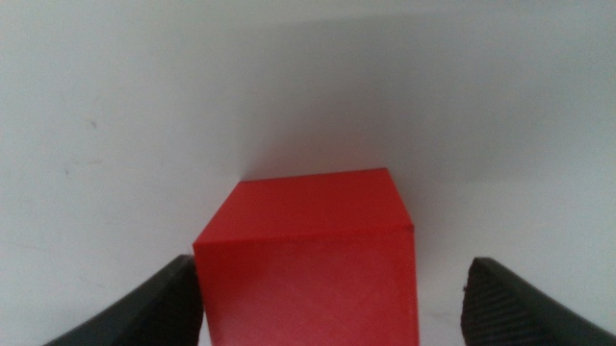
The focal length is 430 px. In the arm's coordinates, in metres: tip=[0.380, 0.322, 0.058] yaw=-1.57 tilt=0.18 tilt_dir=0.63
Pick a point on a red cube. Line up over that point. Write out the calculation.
Red cube: pixel (308, 259)
Where the gripper would land: (332, 287)
Offset right in the image ≈ -0.005 m
Offset up in the image ≈ 0.014 m
Image right, in the arm's axes = (cos(yaw), sin(yaw)) = (cos(-1.57), sin(-1.57)) = (0.001, -1.000)
Image up, in the arm's axes = (-sin(yaw), cos(yaw)) = (1.000, 0.001)
Move = offset right × image right + offset up × image up = -0.005 × (0.001, -1.000) + 0.014 × (1.000, 0.001) = (0.014, 0.005) m
Goal = tip + move = (0.380, 0.322) + (0.014, 0.005) = (0.394, 0.327) m
Length of the move = √(0.014² + 0.005²) = 0.015 m
Already lined up (within 0.02 m)? 0.015 < 0.02, so yes
